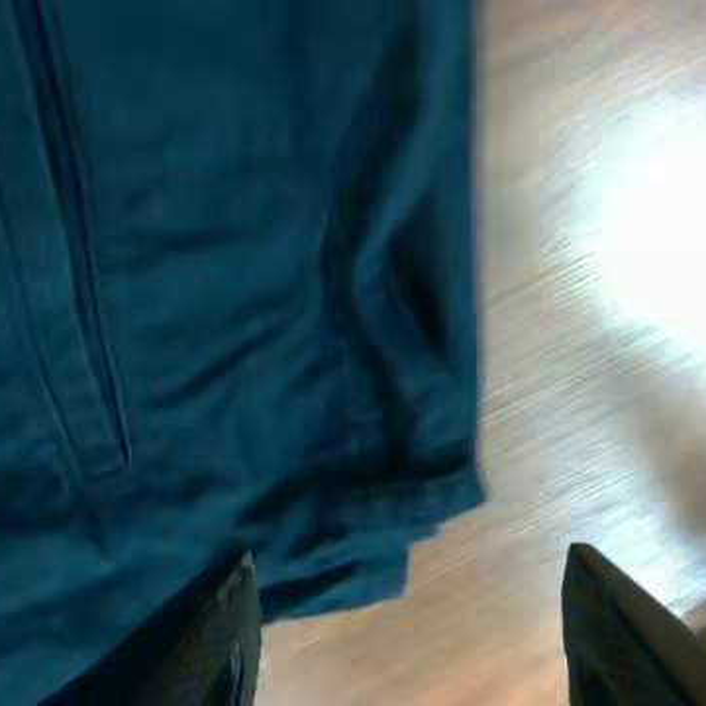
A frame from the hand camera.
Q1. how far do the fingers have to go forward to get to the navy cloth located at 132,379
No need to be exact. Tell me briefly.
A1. 10 centimetres in the pointing direction.

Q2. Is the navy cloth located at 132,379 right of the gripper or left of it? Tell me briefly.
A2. Looks like left.

